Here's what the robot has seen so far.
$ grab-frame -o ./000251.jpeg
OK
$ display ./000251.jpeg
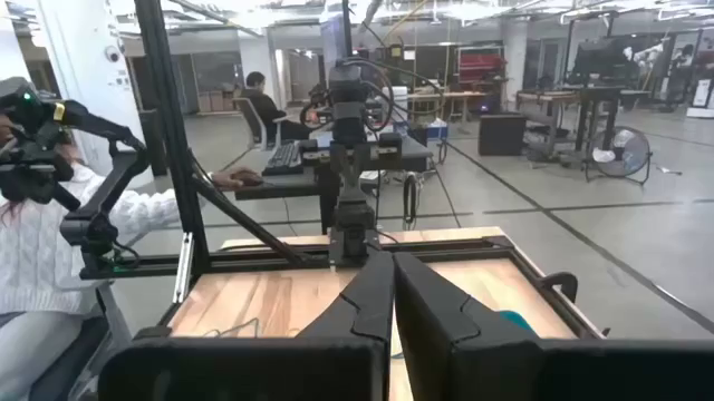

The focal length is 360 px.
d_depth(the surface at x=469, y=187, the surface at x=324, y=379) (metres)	3.96
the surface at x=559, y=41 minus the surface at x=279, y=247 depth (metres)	3.21
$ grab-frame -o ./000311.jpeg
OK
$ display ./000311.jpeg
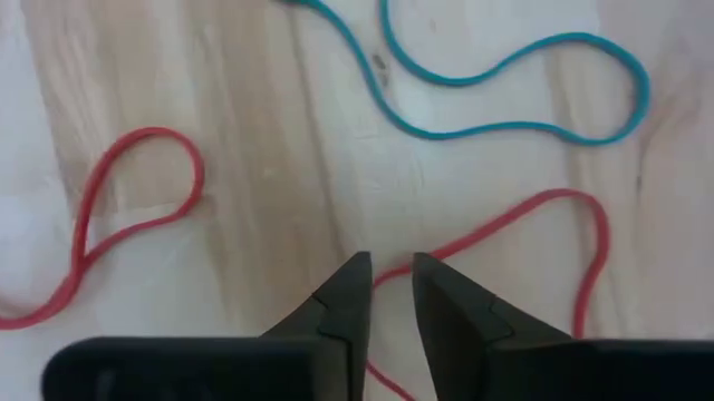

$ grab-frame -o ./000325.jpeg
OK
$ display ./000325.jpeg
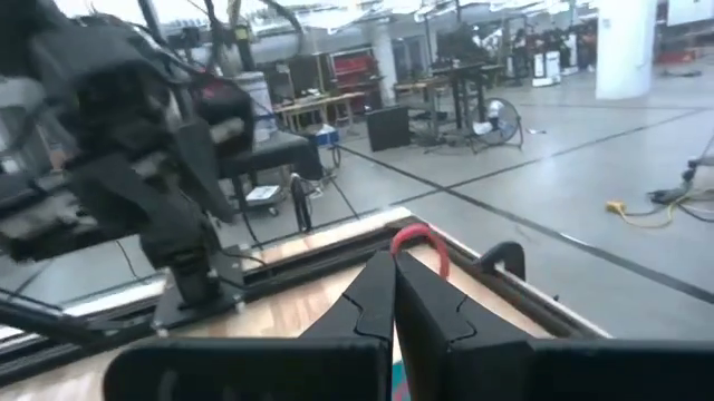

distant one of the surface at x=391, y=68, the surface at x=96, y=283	surface at x=391, y=68
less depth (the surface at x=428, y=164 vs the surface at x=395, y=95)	surface at x=428, y=164
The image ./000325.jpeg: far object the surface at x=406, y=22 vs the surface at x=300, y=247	surface at x=406, y=22
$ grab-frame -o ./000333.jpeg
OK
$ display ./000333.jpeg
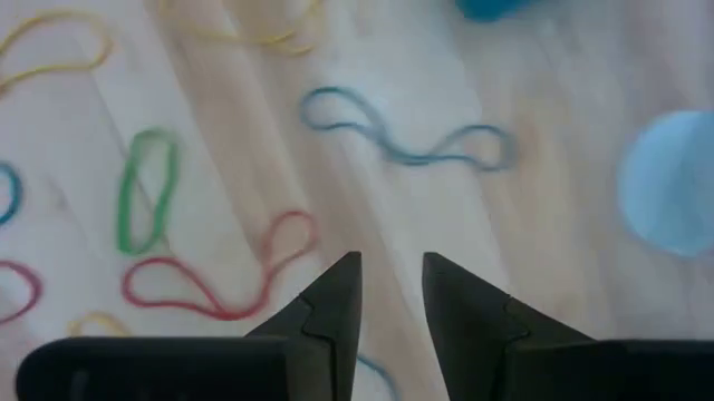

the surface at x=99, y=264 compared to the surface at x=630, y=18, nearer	surface at x=99, y=264
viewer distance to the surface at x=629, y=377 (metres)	0.04
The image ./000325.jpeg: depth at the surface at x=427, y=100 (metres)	4.69
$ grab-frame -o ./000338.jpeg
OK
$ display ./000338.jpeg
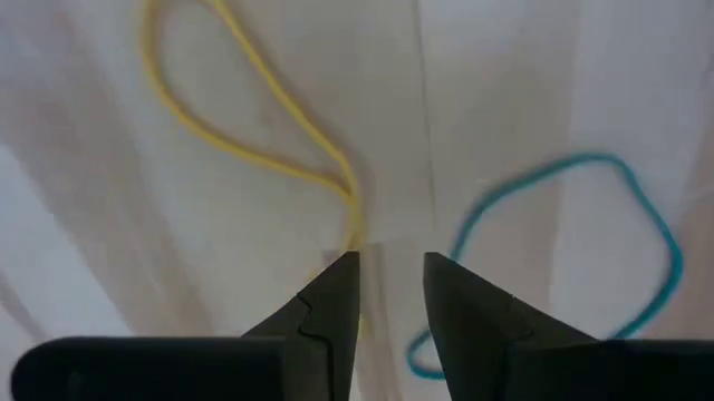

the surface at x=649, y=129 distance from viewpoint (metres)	0.11
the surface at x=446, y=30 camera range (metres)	0.10
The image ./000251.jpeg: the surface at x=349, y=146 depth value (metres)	0.64
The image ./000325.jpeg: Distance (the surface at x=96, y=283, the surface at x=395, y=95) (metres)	3.75
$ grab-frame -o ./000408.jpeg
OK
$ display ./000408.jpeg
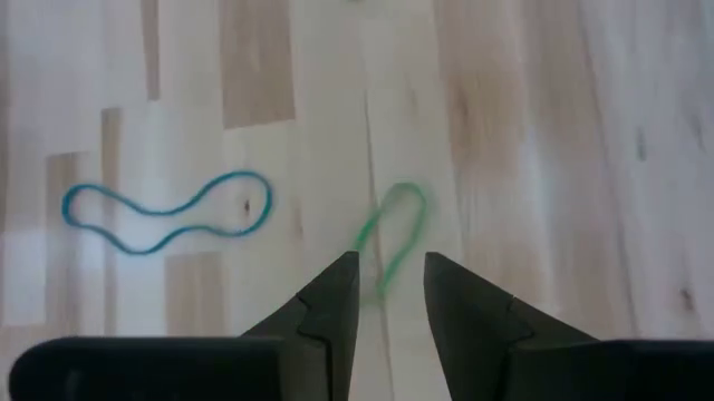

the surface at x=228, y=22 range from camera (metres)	0.23
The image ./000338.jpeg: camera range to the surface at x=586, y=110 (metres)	0.11
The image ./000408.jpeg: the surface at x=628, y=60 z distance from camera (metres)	0.19
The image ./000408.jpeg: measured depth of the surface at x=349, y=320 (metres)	0.08
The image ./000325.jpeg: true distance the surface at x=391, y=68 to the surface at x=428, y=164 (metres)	1.46
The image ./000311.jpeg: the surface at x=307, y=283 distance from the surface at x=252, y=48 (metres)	0.08
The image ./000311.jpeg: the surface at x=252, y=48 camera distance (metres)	0.11
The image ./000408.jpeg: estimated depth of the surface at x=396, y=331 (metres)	0.19
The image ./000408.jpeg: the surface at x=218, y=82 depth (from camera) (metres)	0.23
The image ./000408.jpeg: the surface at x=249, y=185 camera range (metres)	0.22
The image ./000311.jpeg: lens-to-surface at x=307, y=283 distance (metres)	0.12
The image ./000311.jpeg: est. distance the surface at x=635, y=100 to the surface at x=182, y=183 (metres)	0.15
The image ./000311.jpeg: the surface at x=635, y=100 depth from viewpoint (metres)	0.12
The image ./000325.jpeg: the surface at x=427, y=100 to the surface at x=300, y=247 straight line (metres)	4.37
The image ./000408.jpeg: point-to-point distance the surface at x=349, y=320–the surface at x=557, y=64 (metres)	0.19
